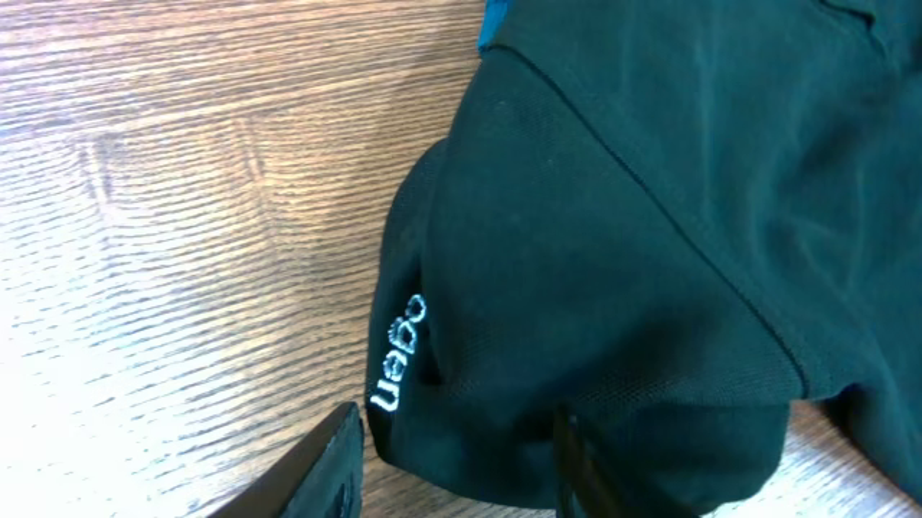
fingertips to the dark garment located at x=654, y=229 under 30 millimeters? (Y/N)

N.

